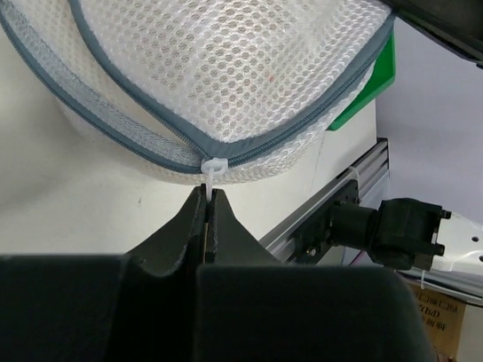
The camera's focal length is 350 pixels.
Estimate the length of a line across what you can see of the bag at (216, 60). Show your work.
Real size: about 14.9 cm
Endpoints: (25, 60), (374, 60)
Size in pixels = 374 - 25 = 349 px
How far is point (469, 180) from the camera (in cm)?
65.0
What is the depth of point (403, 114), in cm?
68.9
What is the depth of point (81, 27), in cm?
13.5
